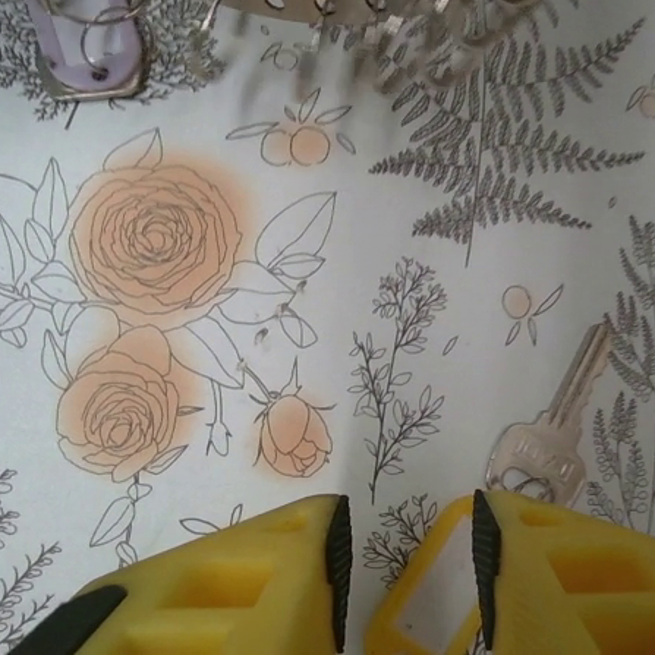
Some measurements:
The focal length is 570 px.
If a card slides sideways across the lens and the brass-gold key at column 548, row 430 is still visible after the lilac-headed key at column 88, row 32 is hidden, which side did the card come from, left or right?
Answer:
left
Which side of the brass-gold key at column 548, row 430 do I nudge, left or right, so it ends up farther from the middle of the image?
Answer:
left
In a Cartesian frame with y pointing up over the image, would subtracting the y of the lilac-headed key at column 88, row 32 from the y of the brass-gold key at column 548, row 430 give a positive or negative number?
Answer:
negative
